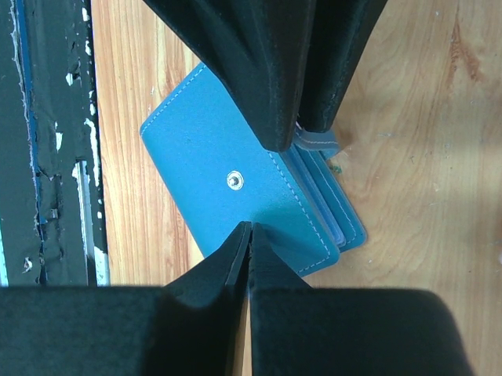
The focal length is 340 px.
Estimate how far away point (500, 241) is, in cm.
13.4
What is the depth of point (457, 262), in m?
0.142
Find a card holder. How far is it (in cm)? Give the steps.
Position in the image: (234, 183)
Endpoints: (199, 66), (309, 273)
Size in the image = √((309 - 199)² + (273 - 66)²) = 234 px
Physical size ≈ 10.2 cm
Depth = focal length × physical size / size in the image = 340 × 10.2 / 234 = 14.8 cm
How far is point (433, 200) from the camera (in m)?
0.142
